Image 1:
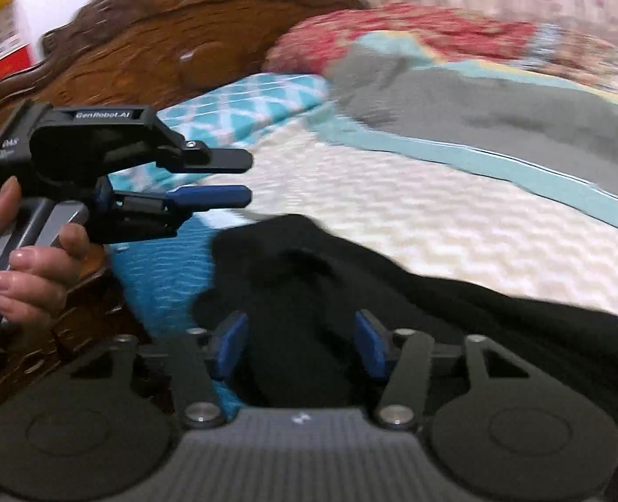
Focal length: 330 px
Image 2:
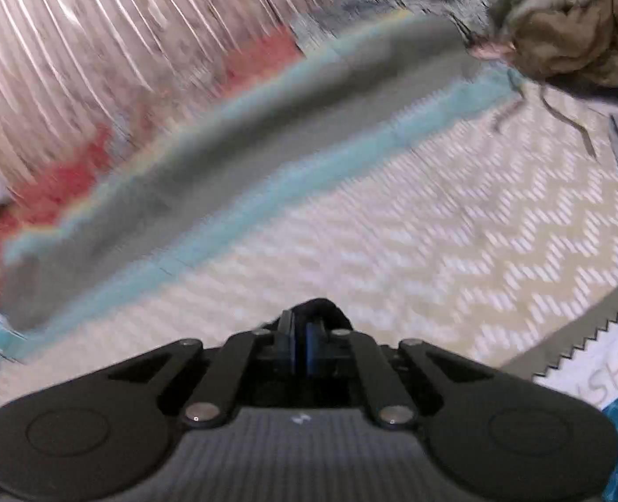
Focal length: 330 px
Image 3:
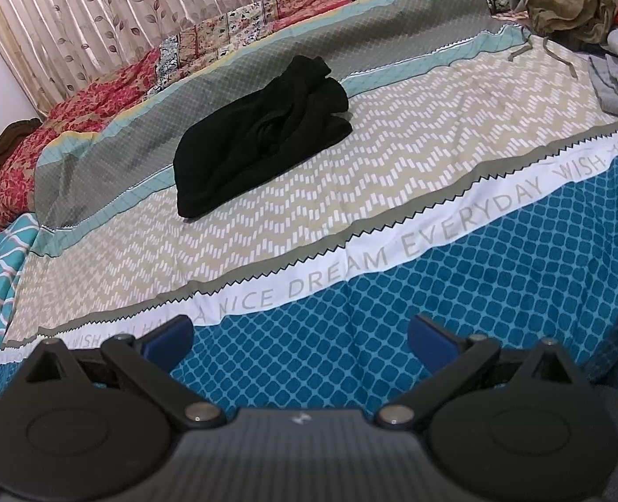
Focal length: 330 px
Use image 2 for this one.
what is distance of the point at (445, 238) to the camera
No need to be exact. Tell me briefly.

10 inches from the camera.

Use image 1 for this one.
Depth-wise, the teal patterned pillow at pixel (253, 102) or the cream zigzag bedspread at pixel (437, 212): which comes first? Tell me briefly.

The cream zigzag bedspread.

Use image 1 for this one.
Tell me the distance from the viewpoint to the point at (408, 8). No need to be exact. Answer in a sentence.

It's 35 inches away.

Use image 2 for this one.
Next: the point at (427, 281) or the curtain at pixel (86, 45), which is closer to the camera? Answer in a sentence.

Pretty sure it's the point at (427, 281).

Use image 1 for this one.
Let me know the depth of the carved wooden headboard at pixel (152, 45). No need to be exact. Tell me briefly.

Around 30 inches.

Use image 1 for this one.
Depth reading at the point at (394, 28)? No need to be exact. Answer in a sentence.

Its depth is about 30 inches.

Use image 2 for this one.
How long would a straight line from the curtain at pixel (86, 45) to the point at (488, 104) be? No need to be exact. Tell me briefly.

Close to 53 inches.

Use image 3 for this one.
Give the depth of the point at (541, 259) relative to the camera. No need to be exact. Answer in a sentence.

I'd estimate 8 inches.

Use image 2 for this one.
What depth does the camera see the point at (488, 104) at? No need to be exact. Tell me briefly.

14 inches from the camera.

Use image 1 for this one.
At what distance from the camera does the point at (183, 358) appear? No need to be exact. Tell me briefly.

3 inches, roughly.

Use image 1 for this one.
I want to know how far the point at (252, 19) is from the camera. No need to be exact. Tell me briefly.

Maybe 35 inches.

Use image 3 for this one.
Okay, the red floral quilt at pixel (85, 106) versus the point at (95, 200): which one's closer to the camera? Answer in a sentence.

The point at (95, 200) is closest.

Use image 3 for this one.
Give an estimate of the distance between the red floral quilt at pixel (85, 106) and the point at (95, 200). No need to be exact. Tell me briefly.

Just about 20 inches.

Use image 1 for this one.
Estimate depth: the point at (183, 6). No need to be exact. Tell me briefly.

About 29 inches from the camera.

